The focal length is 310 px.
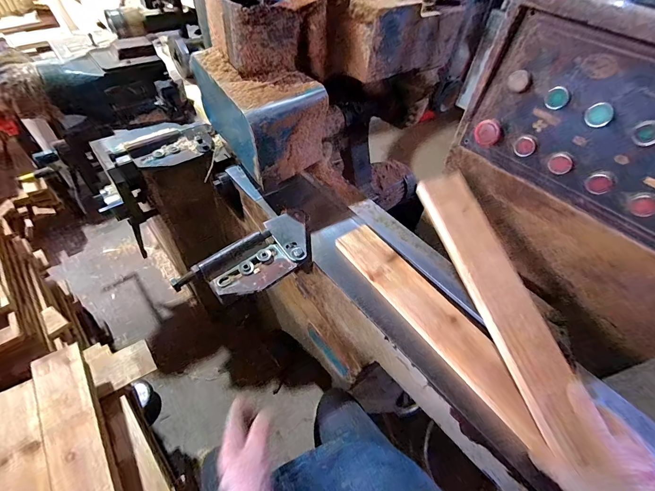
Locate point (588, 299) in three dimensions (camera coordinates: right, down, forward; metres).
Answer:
(0.438, 0.091, 0.527)

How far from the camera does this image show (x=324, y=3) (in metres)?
0.606

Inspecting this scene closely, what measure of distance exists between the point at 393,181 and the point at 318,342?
752mm

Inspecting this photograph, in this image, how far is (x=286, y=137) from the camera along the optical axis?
0.618 metres

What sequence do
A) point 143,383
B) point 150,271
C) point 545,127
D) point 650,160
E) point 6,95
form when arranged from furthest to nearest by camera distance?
point 150,271 > point 143,383 > point 6,95 > point 545,127 > point 650,160

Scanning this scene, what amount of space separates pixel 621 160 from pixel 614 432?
35.2 centimetres

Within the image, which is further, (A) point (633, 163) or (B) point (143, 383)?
(B) point (143, 383)

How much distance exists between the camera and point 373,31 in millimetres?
644

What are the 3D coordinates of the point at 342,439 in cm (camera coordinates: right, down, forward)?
(3.0, 39.6, 63.8)

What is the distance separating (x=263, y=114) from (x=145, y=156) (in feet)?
1.294

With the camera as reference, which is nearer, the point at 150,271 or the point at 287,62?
the point at 287,62

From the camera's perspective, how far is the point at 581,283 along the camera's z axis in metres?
0.524

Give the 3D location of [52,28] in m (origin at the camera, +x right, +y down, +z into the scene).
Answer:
(-1.233, -0.972, 1.404)

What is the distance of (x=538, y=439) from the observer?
42.2cm

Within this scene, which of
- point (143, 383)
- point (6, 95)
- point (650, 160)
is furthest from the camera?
point (143, 383)

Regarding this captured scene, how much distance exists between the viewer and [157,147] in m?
0.795

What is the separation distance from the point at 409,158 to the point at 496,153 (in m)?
2.212

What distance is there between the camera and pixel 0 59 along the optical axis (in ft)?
2.324

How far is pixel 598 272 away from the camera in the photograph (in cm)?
49.8

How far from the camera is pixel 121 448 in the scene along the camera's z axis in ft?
2.265

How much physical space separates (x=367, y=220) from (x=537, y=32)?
0.399 meters

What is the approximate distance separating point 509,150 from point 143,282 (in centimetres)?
162.6

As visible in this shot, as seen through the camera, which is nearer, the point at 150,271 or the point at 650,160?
the point at 650,160
